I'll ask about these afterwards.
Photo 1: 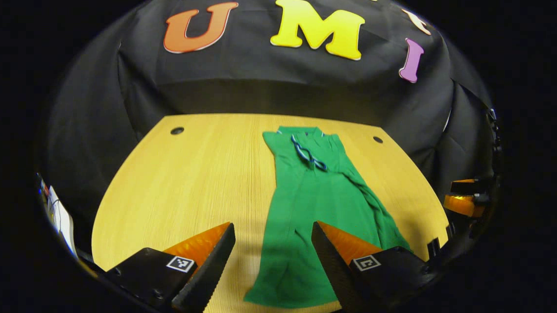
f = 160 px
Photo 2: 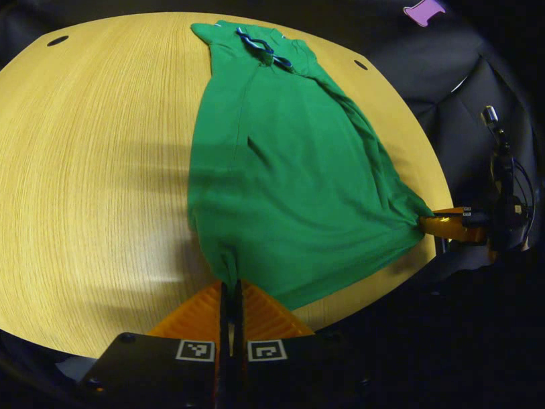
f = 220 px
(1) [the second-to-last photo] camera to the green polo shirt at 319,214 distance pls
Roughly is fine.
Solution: ~30 cm.
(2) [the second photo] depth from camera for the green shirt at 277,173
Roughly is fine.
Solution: ~20 cm.
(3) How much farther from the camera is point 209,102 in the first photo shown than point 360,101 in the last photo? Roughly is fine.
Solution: 18 cm.
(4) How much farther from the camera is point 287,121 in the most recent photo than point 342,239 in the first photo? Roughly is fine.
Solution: 13 cm.
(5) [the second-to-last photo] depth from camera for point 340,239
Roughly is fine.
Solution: ~11 cm.
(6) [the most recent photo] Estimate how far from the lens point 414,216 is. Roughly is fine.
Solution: ~27 cm.
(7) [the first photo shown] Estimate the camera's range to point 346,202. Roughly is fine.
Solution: ~32 cm.
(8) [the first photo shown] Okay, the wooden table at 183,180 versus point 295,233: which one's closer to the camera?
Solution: Point 295,233.
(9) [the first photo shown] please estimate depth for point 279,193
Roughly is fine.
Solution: ~33 cm.
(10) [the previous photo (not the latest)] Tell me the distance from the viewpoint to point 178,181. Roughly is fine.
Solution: ~32 cm.
